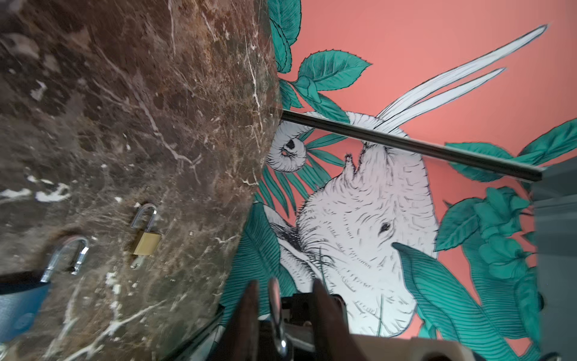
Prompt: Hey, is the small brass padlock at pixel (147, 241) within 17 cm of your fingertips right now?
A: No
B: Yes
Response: A

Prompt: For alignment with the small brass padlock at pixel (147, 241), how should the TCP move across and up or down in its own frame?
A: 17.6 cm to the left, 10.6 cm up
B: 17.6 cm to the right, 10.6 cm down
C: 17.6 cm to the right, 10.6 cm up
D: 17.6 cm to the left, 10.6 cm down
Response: D

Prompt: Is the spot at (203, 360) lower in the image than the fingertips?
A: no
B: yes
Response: B

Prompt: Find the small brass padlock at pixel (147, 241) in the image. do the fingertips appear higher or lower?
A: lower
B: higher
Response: A

